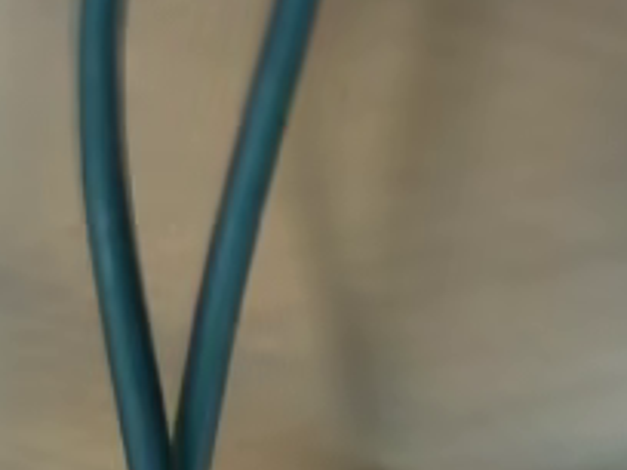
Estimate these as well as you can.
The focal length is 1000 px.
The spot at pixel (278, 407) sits 5 in from the camera.
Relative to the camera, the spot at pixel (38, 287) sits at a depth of 5 in.
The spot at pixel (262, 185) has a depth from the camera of 5 in.
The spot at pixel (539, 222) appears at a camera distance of 5 in.
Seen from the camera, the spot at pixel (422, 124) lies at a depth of 5 in.
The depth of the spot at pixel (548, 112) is 5 in.
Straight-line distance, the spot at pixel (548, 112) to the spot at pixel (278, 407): 2 in.
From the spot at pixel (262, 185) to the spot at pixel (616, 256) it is 2 in.
